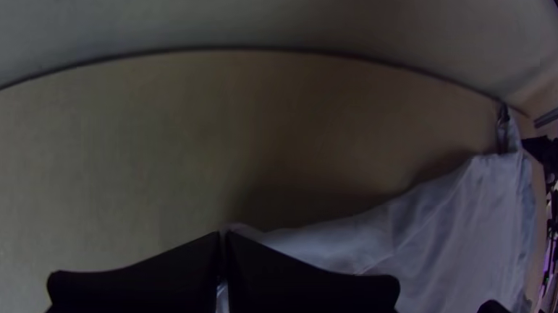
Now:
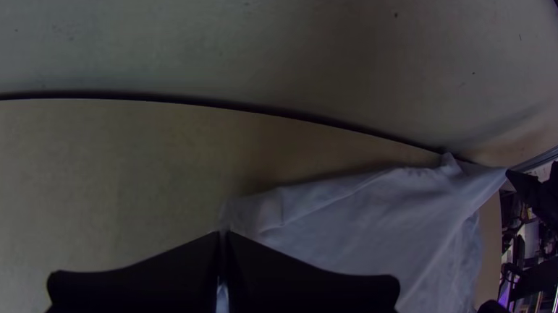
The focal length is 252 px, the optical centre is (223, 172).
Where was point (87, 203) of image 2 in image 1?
[95, 187]
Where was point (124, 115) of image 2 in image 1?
[130, 80]
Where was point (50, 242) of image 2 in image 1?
[58, 239]
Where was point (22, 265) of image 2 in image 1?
[32, 270]
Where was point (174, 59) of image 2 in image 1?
[177, 5]
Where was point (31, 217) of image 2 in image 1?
[36, 213]
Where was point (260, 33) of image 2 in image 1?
out of view
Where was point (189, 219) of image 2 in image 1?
[221, 191]
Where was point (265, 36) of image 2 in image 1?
out of view
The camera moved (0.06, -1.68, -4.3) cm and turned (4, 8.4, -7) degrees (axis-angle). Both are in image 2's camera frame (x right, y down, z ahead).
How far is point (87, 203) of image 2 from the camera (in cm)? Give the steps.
Same point in image 1: (95, 187)
Lens distortion: too large to triangulate
Depth by eye ≈ 18.4 cm
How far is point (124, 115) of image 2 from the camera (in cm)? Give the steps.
Same point in image 1: (130, 80)
Lens distortion: too large to triangulate
Depth by eye ≈ 21.0 cm
